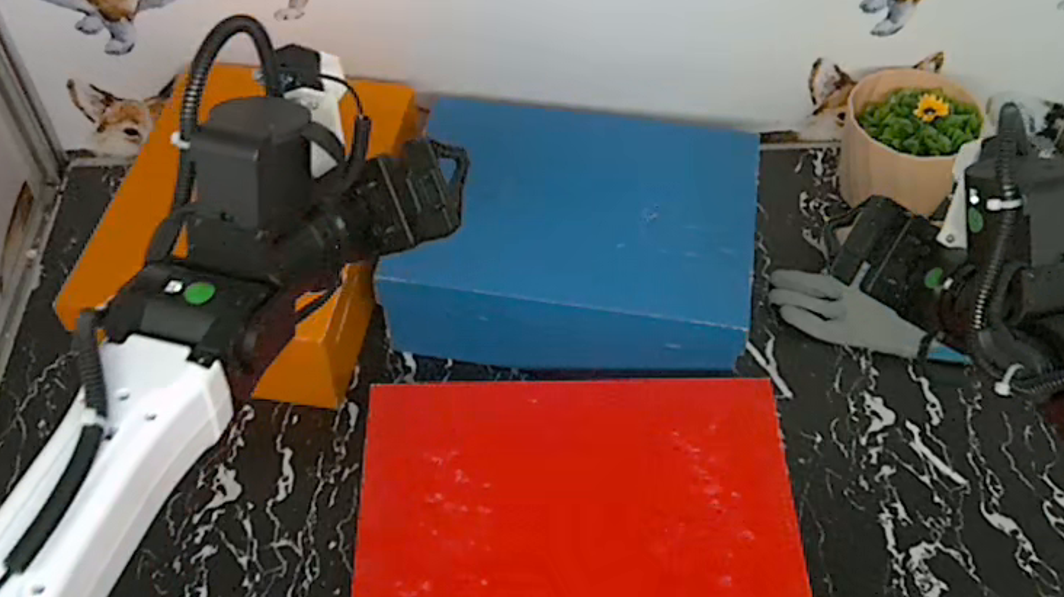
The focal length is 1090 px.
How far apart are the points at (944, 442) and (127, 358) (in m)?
0.753
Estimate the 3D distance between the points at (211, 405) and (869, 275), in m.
0.450
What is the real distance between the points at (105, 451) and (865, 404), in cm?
74.4
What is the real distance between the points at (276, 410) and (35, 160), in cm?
46.5
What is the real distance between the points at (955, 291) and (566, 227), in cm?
40.7
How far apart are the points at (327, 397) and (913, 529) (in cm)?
53.4
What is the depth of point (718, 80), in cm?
122.5
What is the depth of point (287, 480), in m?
0.982
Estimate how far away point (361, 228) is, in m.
0.696
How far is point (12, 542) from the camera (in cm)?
46.2
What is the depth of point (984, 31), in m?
1.165
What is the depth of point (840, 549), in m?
0.937
